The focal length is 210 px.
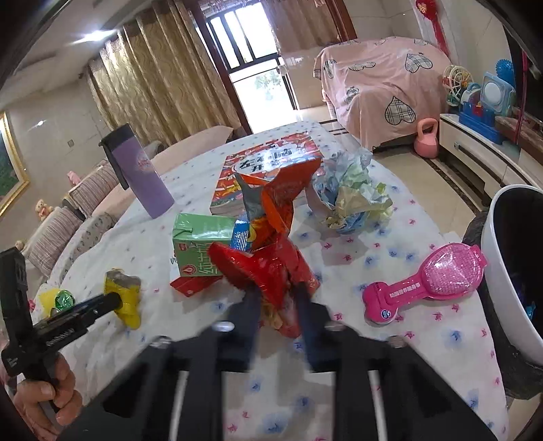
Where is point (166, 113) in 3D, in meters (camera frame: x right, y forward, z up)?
(-1.194, 1.788, 1.315)

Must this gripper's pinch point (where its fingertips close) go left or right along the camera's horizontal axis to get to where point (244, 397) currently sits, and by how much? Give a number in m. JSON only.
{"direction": "left", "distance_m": 0.023}

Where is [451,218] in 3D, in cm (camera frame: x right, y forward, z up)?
(78.0, 68.0, 6.4)

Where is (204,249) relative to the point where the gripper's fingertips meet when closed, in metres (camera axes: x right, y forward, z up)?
(-0.057, 0.026, 0.024)

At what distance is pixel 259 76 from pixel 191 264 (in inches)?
143.23

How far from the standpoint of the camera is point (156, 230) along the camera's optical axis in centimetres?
32.9

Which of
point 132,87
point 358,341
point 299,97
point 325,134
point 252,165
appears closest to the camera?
point 358,341

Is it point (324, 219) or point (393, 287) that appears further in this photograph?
point (324, 219)

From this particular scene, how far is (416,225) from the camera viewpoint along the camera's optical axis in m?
0.168

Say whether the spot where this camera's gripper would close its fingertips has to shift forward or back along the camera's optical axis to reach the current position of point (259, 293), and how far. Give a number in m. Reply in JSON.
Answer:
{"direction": "back", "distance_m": 0.028}

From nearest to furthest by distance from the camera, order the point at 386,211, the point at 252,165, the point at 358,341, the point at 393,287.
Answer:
the point at 358,341
the point at 393,287
the point at 386,211
the point at 252,165

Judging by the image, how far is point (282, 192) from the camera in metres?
0.149

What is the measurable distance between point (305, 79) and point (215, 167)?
3.169 meters

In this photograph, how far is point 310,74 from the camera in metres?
2.520

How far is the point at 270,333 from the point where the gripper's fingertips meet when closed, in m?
0.045

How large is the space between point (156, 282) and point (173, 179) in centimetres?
37.4

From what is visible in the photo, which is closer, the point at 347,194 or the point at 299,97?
the point at 347,194

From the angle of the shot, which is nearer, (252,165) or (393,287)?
(393,287)

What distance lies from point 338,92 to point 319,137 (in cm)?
130.7

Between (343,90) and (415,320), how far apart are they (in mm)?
1562

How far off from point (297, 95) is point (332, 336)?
3.574 metres

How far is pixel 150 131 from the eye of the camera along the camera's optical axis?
6.273ft

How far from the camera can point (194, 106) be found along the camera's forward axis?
176.1 centimetres

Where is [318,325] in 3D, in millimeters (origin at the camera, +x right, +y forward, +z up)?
(18, 80, -38)

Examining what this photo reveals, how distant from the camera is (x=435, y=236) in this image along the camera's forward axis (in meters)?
0.151

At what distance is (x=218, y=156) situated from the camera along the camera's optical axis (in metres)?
0.495

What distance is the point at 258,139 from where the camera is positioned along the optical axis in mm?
493
